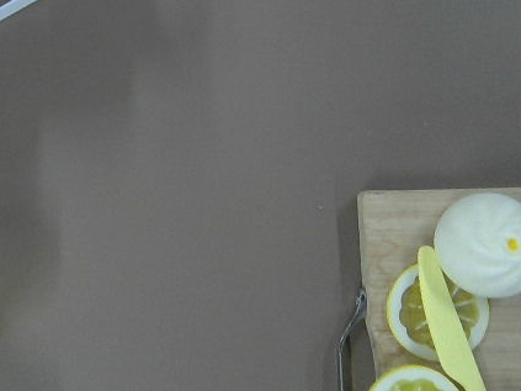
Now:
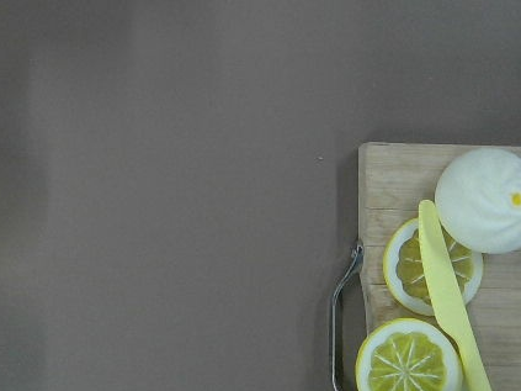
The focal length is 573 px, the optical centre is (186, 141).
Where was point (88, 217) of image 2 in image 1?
[98, 276]
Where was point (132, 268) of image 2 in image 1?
[142, 323]
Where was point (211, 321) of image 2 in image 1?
[221, 373]
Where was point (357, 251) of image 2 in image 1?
[361, 298]
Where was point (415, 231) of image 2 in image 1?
[416, 277]
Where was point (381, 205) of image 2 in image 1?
[381, 252]
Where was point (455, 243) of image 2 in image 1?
[457, 288]
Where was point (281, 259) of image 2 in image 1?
[286, 309]
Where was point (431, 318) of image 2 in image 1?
[437, 364]
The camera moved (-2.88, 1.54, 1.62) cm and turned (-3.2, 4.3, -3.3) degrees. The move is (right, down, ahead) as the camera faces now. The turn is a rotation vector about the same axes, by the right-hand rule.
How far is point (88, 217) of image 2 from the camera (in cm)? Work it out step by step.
Match in image 1: (98, 276)
Lens distortion: small
Without the rotation = (98, 276) rotated by (3.2, -4.3, 3.3) degrees = (48, 238)
Shift in x = 48 − 88 = -40 px
Pixels from centre = 48 − 186 = -138 px
Depth = (focal length × move right − pixels from centre × move ahead) ÷ shift = (573 × (-2.88) − (-138) × 1.62) ÷ (-40) = (-1650.24 − (-223.56)) ÷ (-40) = -1426.68 ÷ (-40) = 35.7 cm
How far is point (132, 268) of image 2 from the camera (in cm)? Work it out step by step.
Match in image 1: (142, 323)
Lens distortion: small
Without the rotation = (142, 323) rotated by (3.2, -4.3, 3.3) degrees = (90, 286)
Shift in x = 90 − 132 = -42 px
Pixels from centre = 90 − 186 = -96 px
Depth = (focal length × move right − pixels from centre × move ahead) ÷ shift = (573 × (-2.88) − (-96) × 1.62) ÷ (-42) = (-1650.24 − (-155.52)) ÷ (-42) = -1494.72 ÷ (-42) = 35.6 cm
